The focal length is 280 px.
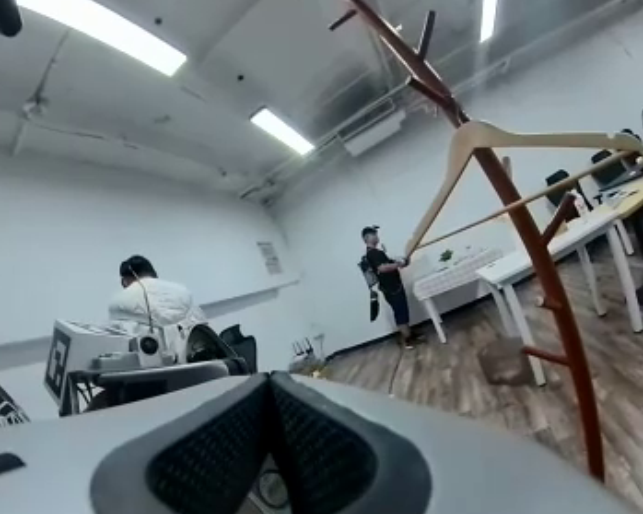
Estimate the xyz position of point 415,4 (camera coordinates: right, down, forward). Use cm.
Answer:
(123.8, -292.7, 253.5)

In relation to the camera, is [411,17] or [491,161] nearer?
[491,161]

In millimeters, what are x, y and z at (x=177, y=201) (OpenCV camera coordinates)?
(-1678, -639, 2939)

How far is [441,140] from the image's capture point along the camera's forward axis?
3.787m

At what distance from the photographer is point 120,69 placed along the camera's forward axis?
1.583 metres

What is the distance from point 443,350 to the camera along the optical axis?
9.627ft

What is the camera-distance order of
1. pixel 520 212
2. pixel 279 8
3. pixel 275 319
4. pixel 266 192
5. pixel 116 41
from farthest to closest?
1. pixel 266 192
2. pixel 275 319
3. pixel 279 8
4. pixel 116 41
5. pixel 520 212

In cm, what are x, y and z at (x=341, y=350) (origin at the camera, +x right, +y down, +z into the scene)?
(35.5, 156.0, 458.9)

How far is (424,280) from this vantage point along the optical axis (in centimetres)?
323.3

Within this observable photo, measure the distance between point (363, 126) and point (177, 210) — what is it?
2699mm

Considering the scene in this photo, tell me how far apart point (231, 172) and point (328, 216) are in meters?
1.802

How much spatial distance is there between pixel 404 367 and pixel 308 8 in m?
3.754

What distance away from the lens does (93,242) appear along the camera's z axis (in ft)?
6.145

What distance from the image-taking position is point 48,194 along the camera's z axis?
5.217 feet

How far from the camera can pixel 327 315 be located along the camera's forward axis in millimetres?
4675

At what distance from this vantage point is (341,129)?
3707 mm

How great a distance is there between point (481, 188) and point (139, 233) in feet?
13.710

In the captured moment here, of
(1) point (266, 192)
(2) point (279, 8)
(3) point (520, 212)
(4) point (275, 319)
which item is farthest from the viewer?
(1) point (266, 192)

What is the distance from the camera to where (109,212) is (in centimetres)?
209.0

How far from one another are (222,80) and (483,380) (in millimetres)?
3507

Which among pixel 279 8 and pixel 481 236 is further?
pixel 481 236

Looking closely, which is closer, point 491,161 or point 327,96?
point 491,161

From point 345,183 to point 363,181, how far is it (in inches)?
11.97
